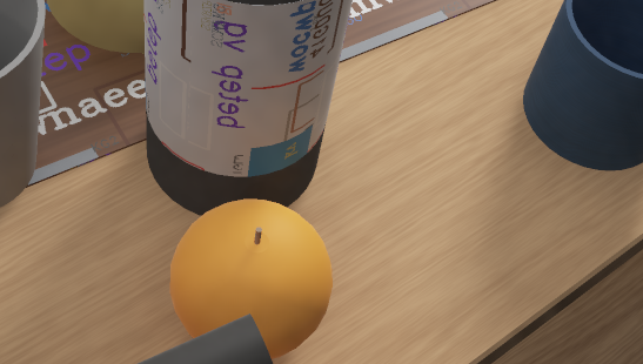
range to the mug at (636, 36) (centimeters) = 58.9
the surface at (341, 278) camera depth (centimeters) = 51.4
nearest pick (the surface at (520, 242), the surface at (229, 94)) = surface at (229, 94)
